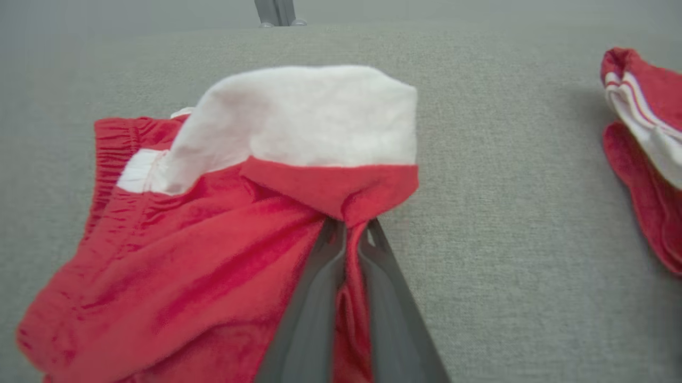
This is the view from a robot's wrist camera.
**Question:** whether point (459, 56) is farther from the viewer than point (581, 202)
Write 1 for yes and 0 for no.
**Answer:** 1

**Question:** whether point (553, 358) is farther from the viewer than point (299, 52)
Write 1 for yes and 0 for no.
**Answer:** 0

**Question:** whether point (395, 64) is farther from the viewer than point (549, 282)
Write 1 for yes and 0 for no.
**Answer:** 1

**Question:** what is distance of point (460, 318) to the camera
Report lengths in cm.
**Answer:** Roughly 12.4 cm from the viewpoint.

